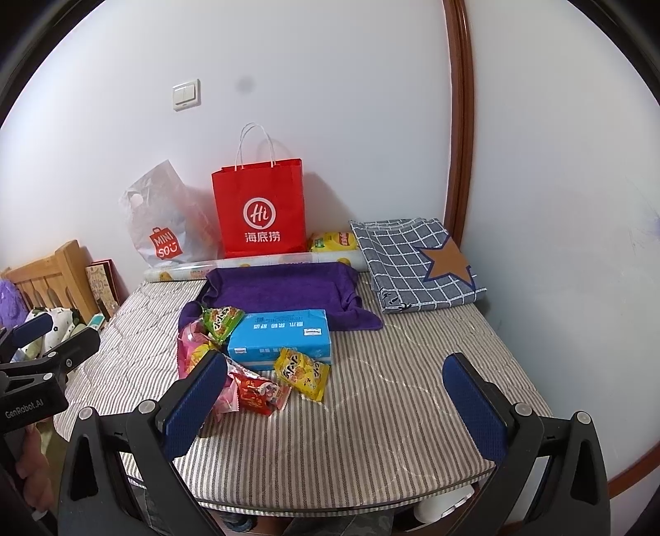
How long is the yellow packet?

0.083 m

